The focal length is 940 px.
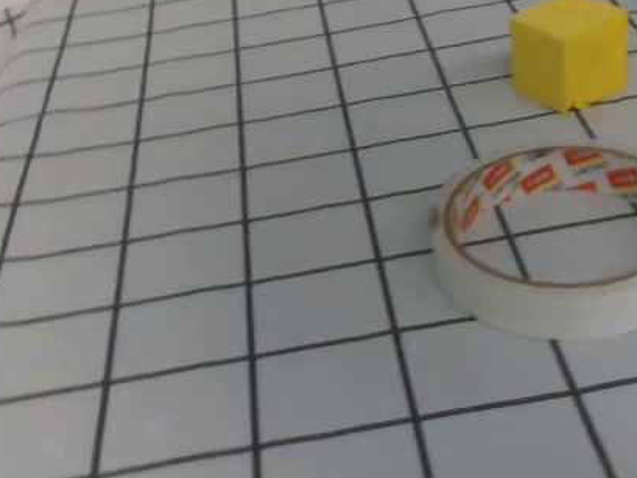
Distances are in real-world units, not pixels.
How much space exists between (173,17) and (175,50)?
0.163 feet

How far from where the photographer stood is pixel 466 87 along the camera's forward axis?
468mm

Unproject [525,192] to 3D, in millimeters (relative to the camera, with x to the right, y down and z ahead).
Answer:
(84, -19, 382)

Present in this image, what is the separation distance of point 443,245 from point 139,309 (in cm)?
11.8

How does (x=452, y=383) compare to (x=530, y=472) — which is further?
(x=452, y=383)

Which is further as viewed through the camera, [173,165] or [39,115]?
[39,115]

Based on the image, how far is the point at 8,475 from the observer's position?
305 mm

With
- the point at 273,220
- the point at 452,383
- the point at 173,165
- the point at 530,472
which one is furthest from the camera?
the point at 173,165

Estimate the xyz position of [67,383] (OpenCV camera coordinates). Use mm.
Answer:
(-87, 51, 336)

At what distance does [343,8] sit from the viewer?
0.574m

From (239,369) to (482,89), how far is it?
21.2cm

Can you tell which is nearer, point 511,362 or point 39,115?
point 511,362

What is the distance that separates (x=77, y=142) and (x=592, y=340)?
28.5 centimetres

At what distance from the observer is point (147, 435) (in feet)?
1.014

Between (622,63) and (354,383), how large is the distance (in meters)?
0.216

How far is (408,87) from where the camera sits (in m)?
0.477

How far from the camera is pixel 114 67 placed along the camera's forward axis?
55.3cm

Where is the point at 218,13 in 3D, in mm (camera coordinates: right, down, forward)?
(-60, -138, 598)

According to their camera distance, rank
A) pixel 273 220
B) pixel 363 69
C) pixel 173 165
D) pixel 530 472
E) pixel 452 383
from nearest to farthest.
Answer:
pixel 530 472, pixel 452 383, pixel 273 220, pixel 173 165, pixel 363 69

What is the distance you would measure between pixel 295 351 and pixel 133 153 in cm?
17.7

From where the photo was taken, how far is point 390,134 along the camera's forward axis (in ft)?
1.452

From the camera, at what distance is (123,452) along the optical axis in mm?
304

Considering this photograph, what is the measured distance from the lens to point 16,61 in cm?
58.1
